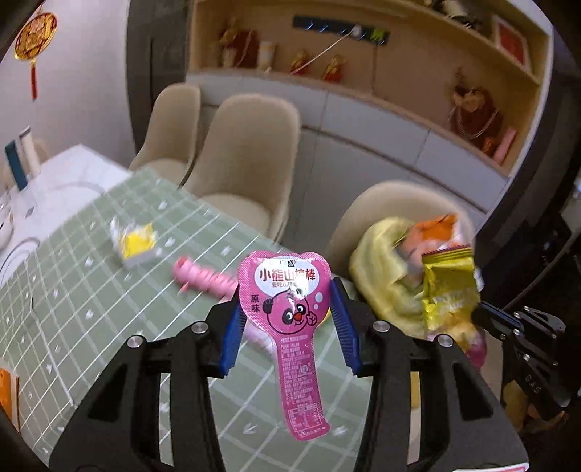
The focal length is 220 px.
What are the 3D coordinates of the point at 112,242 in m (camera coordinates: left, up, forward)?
(0.332, -0.021, 0.324)

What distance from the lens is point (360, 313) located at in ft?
0.292

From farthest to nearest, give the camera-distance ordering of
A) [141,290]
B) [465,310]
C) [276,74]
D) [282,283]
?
[276,74], [141,290], [465,310], [282,283]

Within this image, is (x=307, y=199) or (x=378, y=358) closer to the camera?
(x=378, y=358)

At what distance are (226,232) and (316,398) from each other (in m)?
0.338

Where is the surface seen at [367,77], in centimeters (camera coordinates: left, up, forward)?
(-38.2, 74.4, 84.0)

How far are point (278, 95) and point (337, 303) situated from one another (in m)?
0.968

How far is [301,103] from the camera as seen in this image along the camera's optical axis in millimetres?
819

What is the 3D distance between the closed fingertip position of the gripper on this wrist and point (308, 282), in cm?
2.8

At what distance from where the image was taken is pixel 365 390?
22.8 cm

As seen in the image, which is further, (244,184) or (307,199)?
(307,199)

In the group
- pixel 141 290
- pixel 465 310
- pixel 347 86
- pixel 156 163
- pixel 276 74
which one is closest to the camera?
pixel 465 310

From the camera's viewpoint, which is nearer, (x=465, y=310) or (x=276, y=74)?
(x=465, y=310)

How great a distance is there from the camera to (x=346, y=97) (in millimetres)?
725

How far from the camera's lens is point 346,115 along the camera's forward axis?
0.771m

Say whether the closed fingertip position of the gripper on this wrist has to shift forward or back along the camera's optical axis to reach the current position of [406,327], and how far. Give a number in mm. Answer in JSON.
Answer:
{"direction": "forward", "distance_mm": 116}

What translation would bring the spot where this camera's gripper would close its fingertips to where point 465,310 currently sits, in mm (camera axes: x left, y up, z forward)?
(-146, -30, 2)

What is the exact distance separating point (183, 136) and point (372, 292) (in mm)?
1158

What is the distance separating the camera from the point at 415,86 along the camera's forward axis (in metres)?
0.756

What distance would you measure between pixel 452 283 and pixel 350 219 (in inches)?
10.57

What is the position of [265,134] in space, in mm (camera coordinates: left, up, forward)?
(85, 371, 796)

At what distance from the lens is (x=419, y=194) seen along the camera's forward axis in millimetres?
398

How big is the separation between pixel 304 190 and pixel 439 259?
963 mm

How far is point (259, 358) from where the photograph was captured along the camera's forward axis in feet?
0.814

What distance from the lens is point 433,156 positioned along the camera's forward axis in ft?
2.280

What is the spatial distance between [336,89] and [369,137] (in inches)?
9.15

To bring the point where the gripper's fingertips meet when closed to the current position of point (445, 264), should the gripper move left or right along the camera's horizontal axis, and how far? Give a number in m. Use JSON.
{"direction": "right", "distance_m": 0.123}
